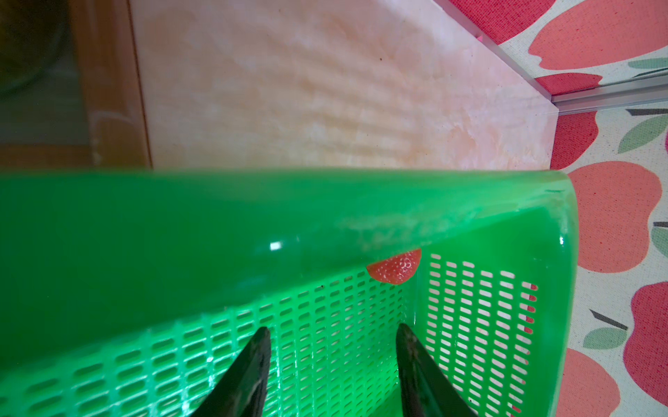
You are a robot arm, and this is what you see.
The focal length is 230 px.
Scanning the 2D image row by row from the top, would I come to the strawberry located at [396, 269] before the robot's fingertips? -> Yes.
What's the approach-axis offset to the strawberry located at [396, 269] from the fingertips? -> 5.3 cm.
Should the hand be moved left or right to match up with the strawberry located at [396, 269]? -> Right.
